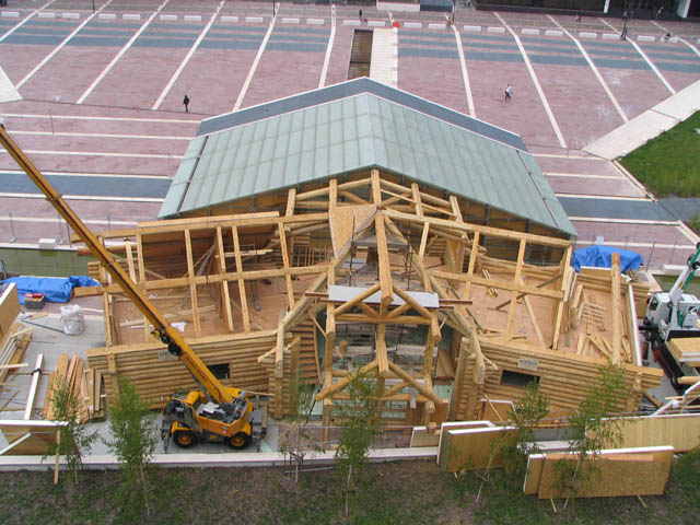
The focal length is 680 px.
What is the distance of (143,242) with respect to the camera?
23.9 metres

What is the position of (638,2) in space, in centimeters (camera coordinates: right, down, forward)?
(3181, -2867, 7450)

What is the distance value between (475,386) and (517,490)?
123 inches

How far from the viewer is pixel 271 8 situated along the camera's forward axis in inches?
2719

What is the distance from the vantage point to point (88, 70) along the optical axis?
5266 centimetres

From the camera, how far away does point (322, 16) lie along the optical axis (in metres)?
67.6

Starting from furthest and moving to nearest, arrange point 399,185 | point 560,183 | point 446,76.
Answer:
point 446,76 > point 560,183 > point 399,185

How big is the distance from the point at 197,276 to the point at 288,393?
5.48 metres

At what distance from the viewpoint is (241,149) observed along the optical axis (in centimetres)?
2858

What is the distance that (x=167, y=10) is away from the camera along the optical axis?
6669 cm

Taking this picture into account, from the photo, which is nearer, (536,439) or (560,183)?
(536,439)

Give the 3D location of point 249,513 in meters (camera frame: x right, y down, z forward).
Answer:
(-2.67, 6.71, 18.03)

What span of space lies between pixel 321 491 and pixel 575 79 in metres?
46.9

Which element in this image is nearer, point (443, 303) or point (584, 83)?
point (443, 303)

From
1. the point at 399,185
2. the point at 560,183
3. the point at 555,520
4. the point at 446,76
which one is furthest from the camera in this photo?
the point at 446,76

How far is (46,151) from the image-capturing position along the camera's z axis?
4075 centimetres

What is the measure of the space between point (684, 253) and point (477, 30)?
127ft

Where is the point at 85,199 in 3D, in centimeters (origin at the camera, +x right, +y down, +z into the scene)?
(-1396, -332, 3569)

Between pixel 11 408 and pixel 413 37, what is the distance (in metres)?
51.8

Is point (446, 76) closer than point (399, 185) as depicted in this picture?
No

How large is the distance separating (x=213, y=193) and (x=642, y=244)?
72.5 feet

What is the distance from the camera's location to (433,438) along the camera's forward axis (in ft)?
65.5

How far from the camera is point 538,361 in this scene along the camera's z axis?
20656mm
